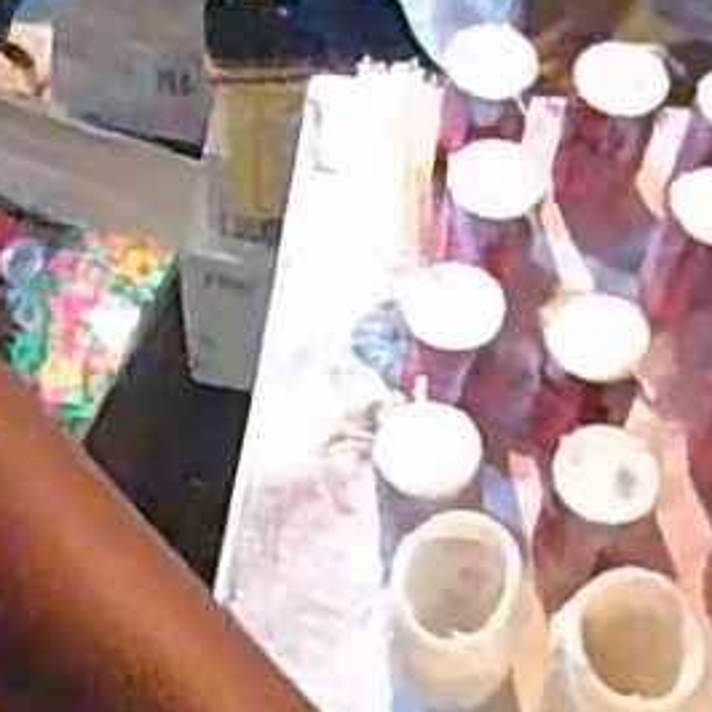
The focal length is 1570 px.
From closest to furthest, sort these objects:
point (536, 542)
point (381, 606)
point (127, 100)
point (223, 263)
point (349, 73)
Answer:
point (381, 606)
point (536, 542)
point (349, 73)
point (223, 263)
point (127, 100)

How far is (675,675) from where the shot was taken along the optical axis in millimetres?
725

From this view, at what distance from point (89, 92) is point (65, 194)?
15.3 cm

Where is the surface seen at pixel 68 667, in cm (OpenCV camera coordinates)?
(-7.0, 7.6, 38.2)

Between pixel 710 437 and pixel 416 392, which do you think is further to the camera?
pixel 710 437

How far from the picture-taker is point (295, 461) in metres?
0.855

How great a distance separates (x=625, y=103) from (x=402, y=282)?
0.160 metres

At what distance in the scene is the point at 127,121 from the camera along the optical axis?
1486 mm

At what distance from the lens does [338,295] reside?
34.68 inches

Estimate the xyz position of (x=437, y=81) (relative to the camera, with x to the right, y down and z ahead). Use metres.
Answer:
(0.049, -0.167, 0.955)

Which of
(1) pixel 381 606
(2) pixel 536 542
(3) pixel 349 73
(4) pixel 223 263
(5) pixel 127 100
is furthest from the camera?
(5) pixel 127 100

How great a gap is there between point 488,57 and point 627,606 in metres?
0.314

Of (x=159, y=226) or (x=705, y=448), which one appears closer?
(x=705, y=448)

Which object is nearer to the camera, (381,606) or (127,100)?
(381,606)

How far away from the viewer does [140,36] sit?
1.384 metres

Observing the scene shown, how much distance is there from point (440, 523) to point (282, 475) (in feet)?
0.468

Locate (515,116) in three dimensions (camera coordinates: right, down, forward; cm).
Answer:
(8.7, -13.2, 86.8)

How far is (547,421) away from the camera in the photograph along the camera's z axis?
840 millimetres

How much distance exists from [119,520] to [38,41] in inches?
60.40

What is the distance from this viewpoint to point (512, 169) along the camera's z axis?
832 mm

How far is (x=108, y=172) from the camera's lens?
1550 mm

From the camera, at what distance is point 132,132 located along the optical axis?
1496 mm

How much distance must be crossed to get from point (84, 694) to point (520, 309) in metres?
0.526
